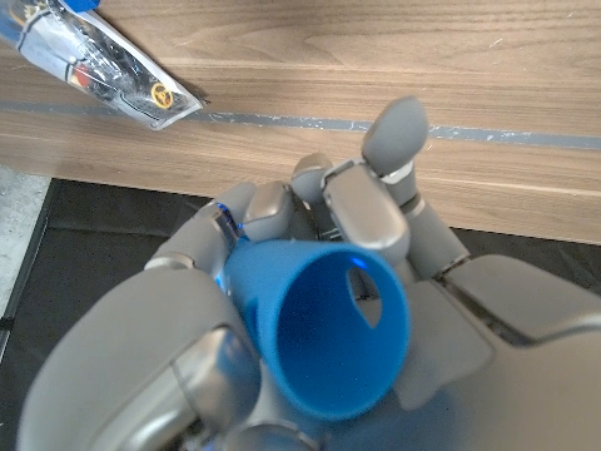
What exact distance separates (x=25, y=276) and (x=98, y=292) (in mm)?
216

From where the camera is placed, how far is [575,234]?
18.34 inches

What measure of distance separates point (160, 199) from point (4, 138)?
278 mm

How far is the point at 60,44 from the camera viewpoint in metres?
0.25

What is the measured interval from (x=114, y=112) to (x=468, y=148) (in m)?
0.47

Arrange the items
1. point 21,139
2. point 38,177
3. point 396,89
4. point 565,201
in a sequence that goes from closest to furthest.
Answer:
point 396,89, point 565,201, point 21,139, point 38,177

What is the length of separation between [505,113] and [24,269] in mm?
992

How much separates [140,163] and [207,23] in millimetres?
367

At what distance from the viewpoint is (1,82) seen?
1.277 feet

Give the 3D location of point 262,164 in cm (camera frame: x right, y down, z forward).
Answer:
(-6.1, -8.9, 45.3)

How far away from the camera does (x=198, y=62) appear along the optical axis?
0.29 m

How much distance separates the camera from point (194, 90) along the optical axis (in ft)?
1.08

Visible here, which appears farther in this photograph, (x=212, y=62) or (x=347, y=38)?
(x=212, y=62)

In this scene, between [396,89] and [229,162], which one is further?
[229,162]

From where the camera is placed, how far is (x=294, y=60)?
0.27m

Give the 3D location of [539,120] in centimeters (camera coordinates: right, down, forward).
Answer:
(23.6, -9.5, 26.8)

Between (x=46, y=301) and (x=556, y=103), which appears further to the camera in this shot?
(x=46, y=301)

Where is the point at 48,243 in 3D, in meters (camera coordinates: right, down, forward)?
(-0.619, 0.042, 0.710)

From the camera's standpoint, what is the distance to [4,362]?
0.64m

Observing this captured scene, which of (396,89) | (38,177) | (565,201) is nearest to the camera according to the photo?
(396,89)

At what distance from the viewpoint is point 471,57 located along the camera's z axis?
0.23 meters

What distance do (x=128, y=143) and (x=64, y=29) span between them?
25.3cm

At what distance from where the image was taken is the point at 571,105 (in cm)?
24.6
